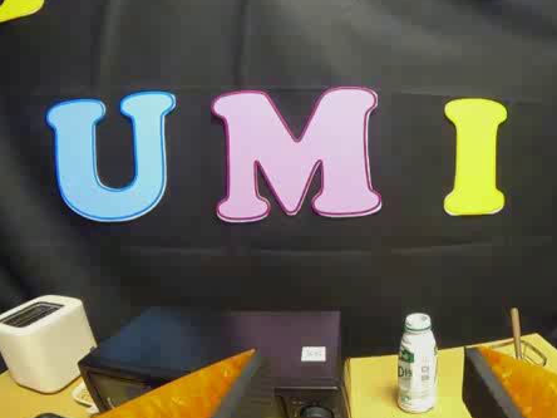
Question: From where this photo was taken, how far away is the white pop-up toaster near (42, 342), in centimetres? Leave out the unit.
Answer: 60.4

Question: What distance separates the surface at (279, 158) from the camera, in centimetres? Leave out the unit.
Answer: 87.4

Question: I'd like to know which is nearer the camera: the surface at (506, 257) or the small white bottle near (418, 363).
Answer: small white bottle near (418, 363)

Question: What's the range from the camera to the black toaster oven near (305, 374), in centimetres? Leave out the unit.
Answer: 41.9

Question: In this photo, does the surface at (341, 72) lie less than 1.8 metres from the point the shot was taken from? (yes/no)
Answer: yes

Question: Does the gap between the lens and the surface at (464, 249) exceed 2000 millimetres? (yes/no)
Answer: no

